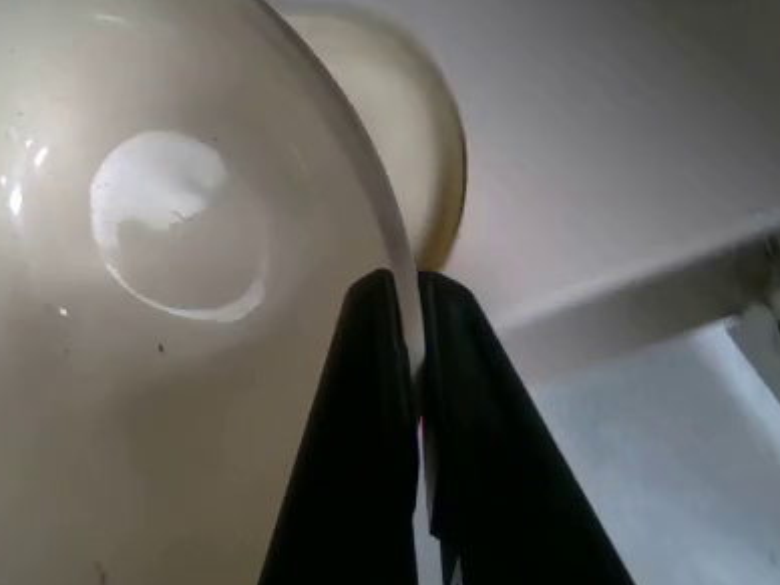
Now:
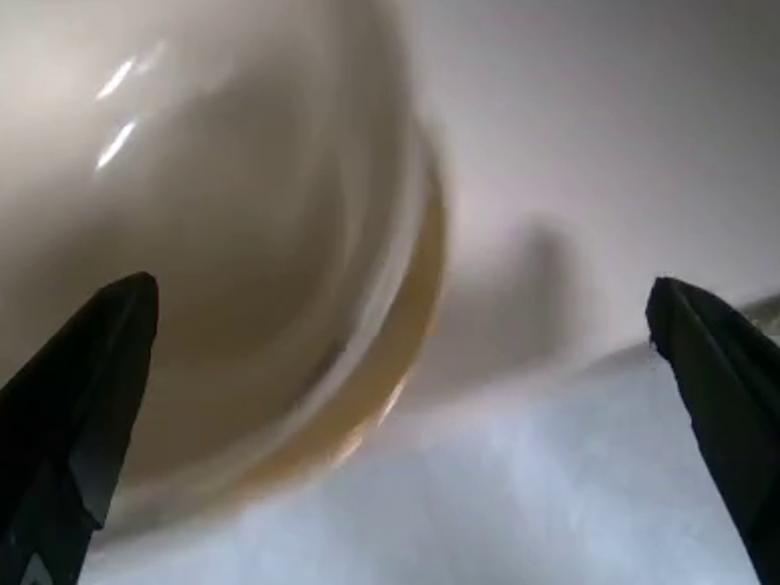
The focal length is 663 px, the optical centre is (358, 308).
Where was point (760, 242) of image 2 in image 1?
[725, 189]
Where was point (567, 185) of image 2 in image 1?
[571, 151]
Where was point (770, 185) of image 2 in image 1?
[733, 145]
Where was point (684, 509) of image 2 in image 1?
[695, 482]
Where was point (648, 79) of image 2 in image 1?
[635, 65]
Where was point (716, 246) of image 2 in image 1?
[690, 194]
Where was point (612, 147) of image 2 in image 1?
[606, 119]
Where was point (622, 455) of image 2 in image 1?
[635, 432]
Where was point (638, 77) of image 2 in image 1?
[627, 63]
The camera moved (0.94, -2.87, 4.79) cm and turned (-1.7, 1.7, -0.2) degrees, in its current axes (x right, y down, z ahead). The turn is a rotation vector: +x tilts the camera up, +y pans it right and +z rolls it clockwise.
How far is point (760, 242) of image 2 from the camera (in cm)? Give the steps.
In image 1: (725, 189)
Lens distortion: small
Without the rotation = (725, 189) rotated by (1.7, -1.7, 0.2) degrees = (702, 172)
Shift in y = 172 - 242 = -70 px
Pixels from centre = 172 - 308 = -136 px
Depth = (focal length · move down - pixels from centre · move ahead) / shift = (663 · (-2.87) - (-136) · 4.79) / (-70) = (-1902.81 - (-651.44)) / (-70) = -1251.37 / (-70) = 17.9 cm
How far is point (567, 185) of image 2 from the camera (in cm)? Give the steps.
In image 1: (571, 151)
Lens distortion: small
Without the rotation = (571, 151) rotated by (1.7, -1.7, 0.2) degrees = (552, 132)
Shift in y = 132 - 185 = -53 px
Pixels from centre = 132 - 308 = -176 px
Depth = (focal length · move down - pixels from centre · move ahead) / shift = (663 · (-2.87) - (-176) · 4.79) / (-53) = (-1902.81 - (-843.04)) / (-53) = -1059.77 / (-53) = 20.0 cm
